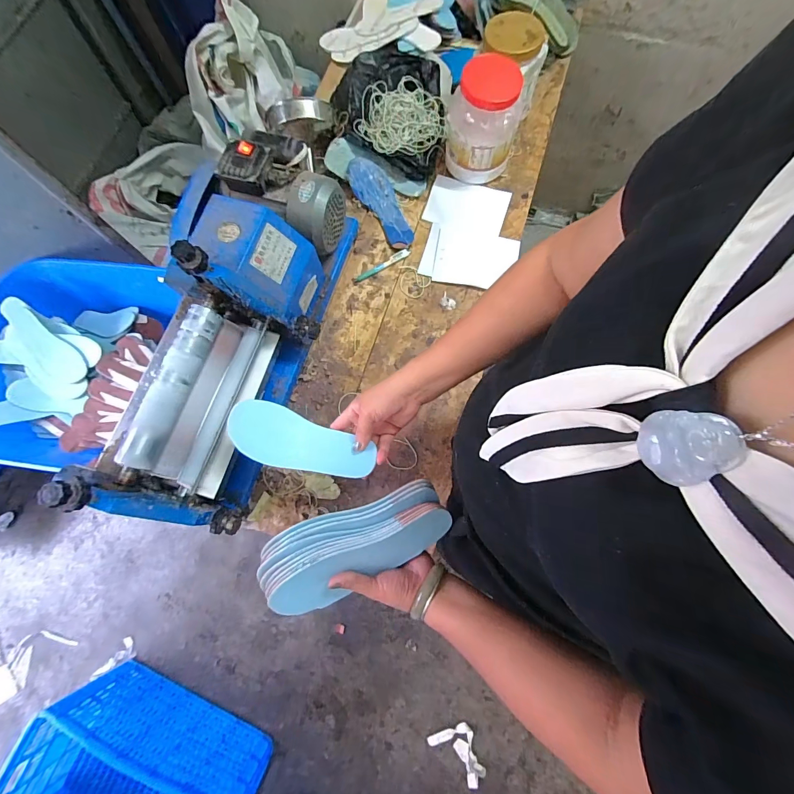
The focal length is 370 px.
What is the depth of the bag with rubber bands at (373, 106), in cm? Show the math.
Edges: (392, 43), (392, 167)
True size ≈ 28.6 cm
Apparent size = 167 − 43 = 124 px
Distance from the camera = focal length × true size ÷ apparent size = 370 × 28.6 ÷ 124 = 85.3 cm
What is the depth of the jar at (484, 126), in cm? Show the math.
Edges: (501, 54), (462, 182)
True size ≈ 28.2 cm
Apparent size = √((501 − 462)² + (182 − 54)²) = 134 px
Distance from the camera = focal length × true size ÷ apparent size = 370 × 28.2 ÷ 134 = 77.9 cm
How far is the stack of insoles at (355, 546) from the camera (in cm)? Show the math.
Edges: (261, 591), (439, 501)
True size ≈ 25.1 cm
Apparent size = √((439 − 261)² + (591 − 501)²) = 199 px
Distance from the camera = focal length × true size ÷ apparent size = 370 × 25.1 ÷ 199 = 46.7 cm
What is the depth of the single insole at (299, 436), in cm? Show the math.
Edges: (229, 415), (370, 473)
True size ≈ 21.5 cm
Apparent size = √((370 − 229)² + (473 − 415)²) = 152 px
Distance from the camera = focal length × true size ÷ apparent size = 370 × 21.5 ÷ 152 = 52.3 cm
